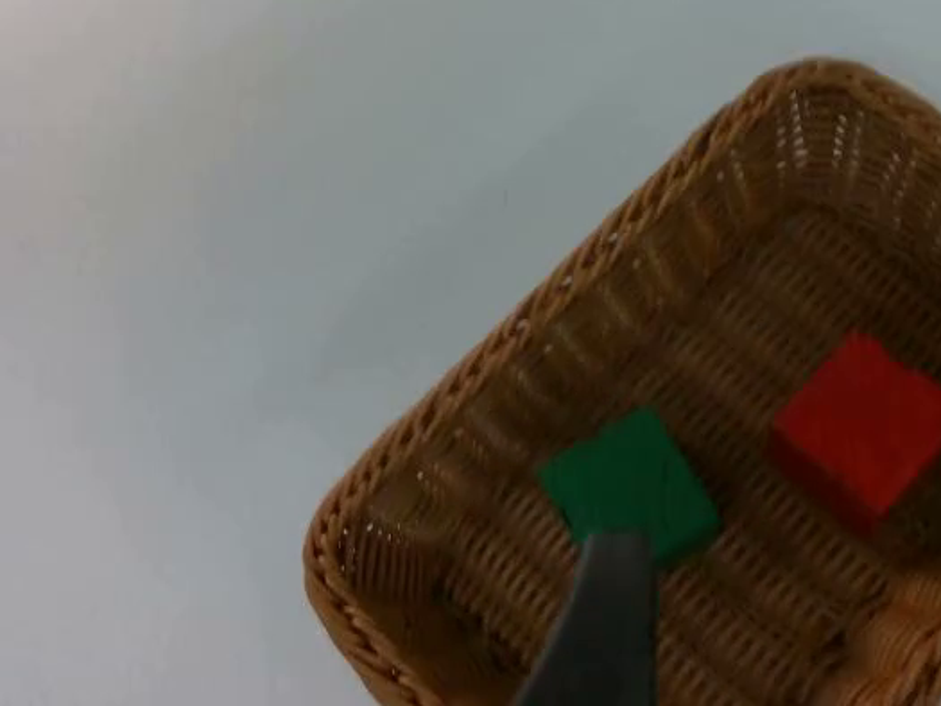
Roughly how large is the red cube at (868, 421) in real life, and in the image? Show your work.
Physical span ~ 6.1 cm
Edges: (808, 493), (911, 371)
Span in the image = sqrt((911 - 808)**2 + (493 - 371)**2) = 160 px
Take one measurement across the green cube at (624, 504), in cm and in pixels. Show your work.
Physical span ~ 4.8 cm
Edges: (572, 535), (690, 466)
Span in the image = sqrt((690 - 572)**2 + (535 - 466)**2) = 137 px
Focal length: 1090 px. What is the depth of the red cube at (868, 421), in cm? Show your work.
Distance from the camera = focal length * physical span / span in the image = 1090 * 6.1 / 160 = 41.6 cm
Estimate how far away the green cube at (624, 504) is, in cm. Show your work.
Distance from the camera = focal length * physical span / span in the image = 1090 * 4.8 / 137 = 38.2 cm
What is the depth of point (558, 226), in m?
0.493
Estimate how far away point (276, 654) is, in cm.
44.1
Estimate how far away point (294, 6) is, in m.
0.556
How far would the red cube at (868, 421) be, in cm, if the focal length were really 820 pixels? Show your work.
Distance from the camera = focal length * physical span / span in the image = 820 * 6.1 / 160 = 31.3 cm
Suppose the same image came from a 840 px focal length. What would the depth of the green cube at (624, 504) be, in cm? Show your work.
Distance from the camera = focal length * physical span / span in the image = 840 * 4.8 / 137 = 29.4 cm
